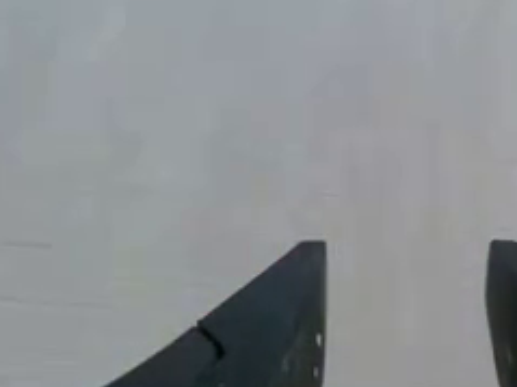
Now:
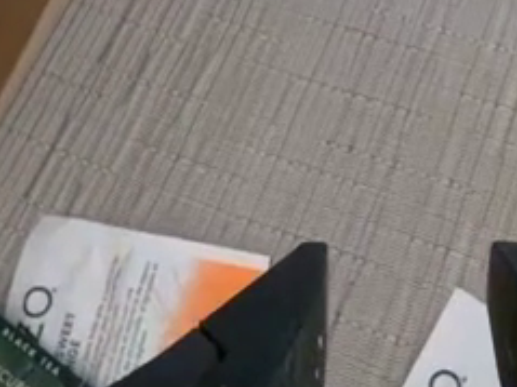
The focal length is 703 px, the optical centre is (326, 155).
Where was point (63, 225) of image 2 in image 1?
out of view
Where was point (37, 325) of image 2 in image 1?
out of view
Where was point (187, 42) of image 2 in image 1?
out of view
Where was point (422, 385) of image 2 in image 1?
out of view
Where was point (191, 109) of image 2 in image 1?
out of view
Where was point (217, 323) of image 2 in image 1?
on the gripper
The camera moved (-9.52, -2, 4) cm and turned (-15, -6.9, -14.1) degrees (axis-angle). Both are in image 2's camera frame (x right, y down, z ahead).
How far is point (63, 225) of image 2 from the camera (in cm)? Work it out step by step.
In image 1: out of view, so can't triangulate
Estimated depth ≈ 23.3 cm
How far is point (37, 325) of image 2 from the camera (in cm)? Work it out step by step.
In image 1: out of view, so can't triangulate
Estimated depth ≈ 22.3 cm
